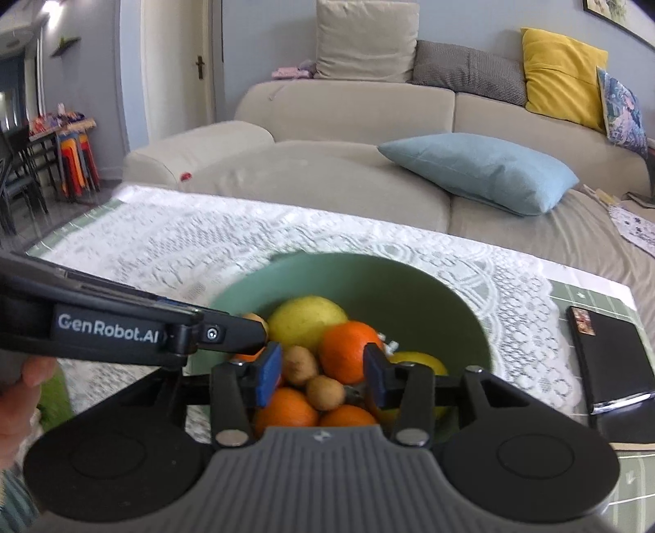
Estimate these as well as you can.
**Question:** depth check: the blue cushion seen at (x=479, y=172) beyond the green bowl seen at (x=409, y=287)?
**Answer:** yes

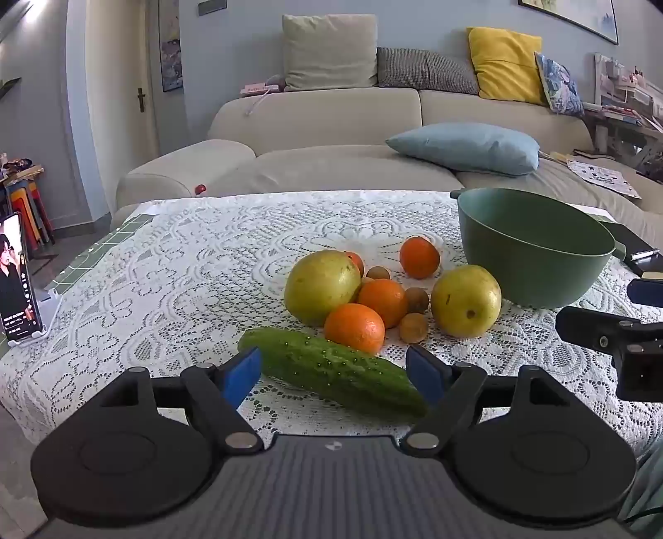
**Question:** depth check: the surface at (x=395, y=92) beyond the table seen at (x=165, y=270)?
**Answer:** yes

